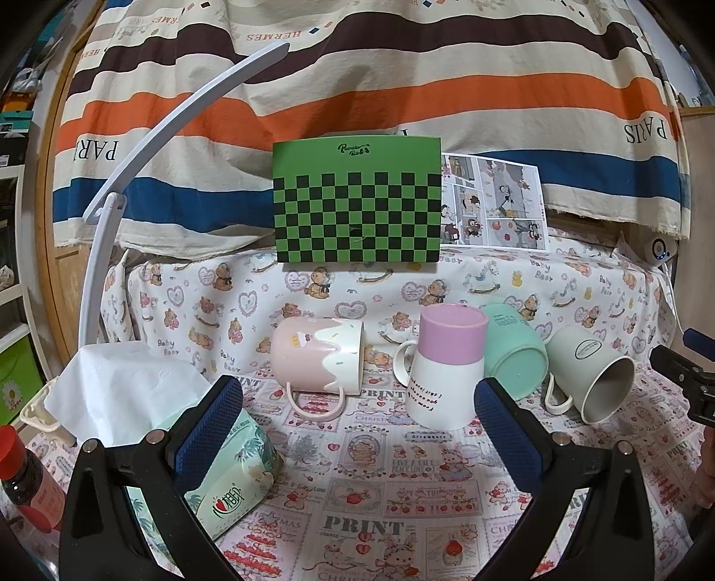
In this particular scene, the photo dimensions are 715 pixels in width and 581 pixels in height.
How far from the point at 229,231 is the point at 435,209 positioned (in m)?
0.276

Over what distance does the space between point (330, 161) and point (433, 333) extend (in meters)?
0.191

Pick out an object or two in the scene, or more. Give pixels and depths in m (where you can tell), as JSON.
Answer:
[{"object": "green checkered box", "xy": [357, 201], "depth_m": 0.264}, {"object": "red-capped bottle", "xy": [27, 482]}, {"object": "pink-and-white cup", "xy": [447, 371], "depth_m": 0.222}, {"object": "mint cup", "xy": [513, 352], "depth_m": 0.235}, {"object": "tissue pack", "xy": [228, 482], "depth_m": 0.135}, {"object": "pink cup", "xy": [315, 357], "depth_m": 0.261}]

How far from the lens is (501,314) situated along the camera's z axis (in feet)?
0.931

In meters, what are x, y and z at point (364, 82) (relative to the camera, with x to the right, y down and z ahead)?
(0.011, -0.291, 0.287)

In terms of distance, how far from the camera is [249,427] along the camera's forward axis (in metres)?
0.172

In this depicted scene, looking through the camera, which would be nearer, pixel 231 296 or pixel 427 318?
pixel 427 318

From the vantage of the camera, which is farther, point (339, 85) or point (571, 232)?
point (571, 232)

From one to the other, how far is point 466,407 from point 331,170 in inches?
10.43

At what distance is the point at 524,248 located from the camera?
1.230 feet

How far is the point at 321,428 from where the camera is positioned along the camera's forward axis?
0.796 feet

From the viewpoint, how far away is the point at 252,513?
5.60 inches

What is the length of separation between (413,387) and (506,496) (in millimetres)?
137

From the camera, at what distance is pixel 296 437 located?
0.230 metres

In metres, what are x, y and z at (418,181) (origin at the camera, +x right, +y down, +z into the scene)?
(0.062, -0.116, 0.253)

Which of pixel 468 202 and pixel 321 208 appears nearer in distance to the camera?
pixel 321 208

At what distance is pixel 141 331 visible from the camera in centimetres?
34.5

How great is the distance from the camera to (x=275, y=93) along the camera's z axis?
0.283m
